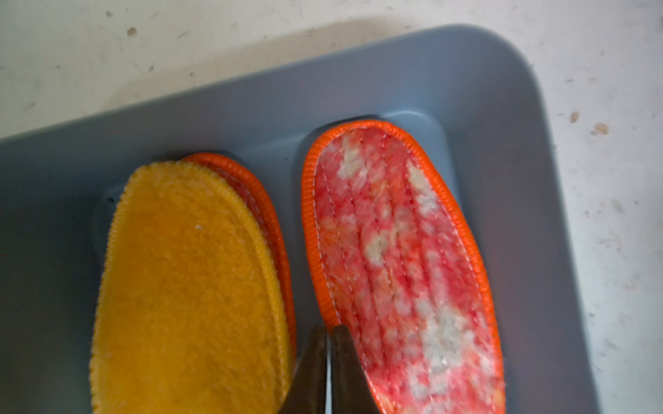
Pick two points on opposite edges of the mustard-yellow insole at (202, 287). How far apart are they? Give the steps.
Actual size ~ 7.0 cm
Edges: (100, 287), (279, 287)
Apparent size = 279 - 100 = 179 px
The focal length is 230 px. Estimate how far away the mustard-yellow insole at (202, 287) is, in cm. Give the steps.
Distance from the camera = focal length * actual size / apparent size = 230 * 7.0 / 179 = 9.0 cm
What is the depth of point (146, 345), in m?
0.085
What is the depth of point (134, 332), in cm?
8.5
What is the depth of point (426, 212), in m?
0.097
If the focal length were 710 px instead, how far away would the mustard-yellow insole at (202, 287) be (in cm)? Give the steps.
Distance from the camera = focal length * actual size / apparent size = 710 * 7.0 / 179 = 27.8 cm
